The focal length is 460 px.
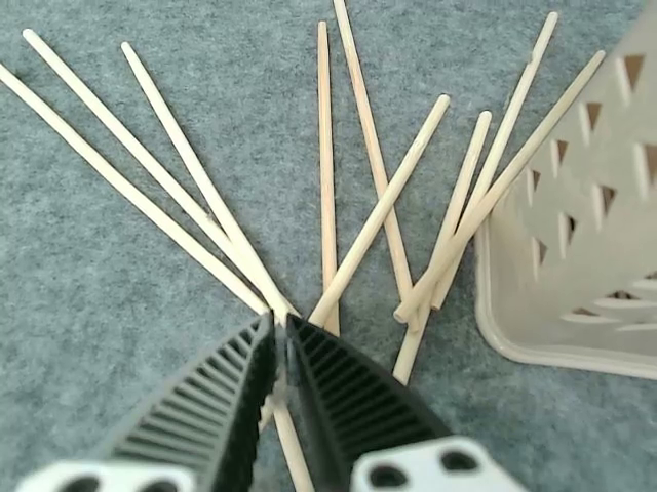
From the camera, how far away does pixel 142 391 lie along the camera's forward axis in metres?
0.166

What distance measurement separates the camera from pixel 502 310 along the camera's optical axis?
0.176m

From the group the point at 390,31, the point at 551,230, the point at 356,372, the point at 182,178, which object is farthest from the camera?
the point at 390,31

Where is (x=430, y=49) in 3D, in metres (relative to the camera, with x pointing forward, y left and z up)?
(0.244, -0.054, 0.103)

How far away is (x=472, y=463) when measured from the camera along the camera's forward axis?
0.072 meters

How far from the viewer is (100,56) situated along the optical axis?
227 mm

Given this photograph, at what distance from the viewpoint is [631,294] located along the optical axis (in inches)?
4.75

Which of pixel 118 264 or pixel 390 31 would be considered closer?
pixel 118 264

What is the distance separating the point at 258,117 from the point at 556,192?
0.135 meters

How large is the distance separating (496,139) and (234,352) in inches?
6.60

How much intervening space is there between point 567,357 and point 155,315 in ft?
0.516

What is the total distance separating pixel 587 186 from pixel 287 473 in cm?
13.1

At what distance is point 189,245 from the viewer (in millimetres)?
187

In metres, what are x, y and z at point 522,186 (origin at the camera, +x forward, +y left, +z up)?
(0.171, -0.072, 0.023)

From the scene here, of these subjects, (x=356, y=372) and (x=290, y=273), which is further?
(x=290, y=273)

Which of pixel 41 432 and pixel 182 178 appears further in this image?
pixel 182 178

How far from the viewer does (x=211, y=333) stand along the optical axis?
176mm

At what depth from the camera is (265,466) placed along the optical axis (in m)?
0.160

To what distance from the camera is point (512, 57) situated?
0.804 ft

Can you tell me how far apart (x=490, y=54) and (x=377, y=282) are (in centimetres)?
14.4

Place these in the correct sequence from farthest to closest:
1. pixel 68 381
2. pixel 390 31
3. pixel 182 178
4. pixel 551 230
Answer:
pixel 390 31 > pixel 182 178 > pixel 68 381 > pixel 551 230

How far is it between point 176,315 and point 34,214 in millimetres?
75

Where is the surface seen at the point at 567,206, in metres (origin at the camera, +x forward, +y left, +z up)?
(0.137, -0.070, 0.012)
